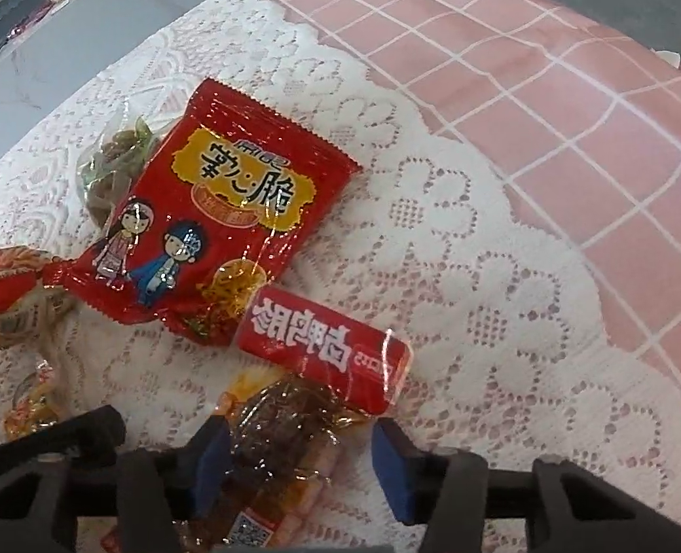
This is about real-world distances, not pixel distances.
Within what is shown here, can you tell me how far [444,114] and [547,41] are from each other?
8.7 cm

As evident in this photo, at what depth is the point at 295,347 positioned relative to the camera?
0.17 m

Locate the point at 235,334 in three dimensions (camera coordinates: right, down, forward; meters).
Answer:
(-0.043, 0.023, 0.198)

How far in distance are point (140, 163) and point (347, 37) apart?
0.16 meters

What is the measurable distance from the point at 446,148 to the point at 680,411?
153 mm

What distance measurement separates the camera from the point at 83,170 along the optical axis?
253 millimetres

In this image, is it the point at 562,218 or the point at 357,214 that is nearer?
the point at 562,218

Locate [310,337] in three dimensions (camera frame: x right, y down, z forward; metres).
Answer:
(-0.011, 0.022, 0.174)

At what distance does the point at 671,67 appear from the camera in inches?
8.38

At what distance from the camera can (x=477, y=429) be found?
0.16 metres

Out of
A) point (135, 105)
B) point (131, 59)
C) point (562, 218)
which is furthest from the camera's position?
point (131, 59)

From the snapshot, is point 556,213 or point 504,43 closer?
point 556,213

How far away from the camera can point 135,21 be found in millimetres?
1339

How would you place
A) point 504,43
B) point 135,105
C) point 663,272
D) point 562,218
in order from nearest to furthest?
point 663,272 < point 562,218 < point 504,43 < point 135,105

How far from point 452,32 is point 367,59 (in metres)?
0.06

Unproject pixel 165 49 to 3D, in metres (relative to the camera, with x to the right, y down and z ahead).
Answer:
(-0.155, -0.212, 0.397)

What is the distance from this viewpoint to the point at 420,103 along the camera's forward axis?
24.7 centimetres

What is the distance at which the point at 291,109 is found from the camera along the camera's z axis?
278mm

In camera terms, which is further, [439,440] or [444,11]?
[444,11]

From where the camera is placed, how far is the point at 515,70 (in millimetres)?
240

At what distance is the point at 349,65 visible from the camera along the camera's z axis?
285 millimetres

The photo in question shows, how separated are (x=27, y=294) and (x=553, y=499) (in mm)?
246

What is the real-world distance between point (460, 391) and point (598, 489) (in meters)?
0.10
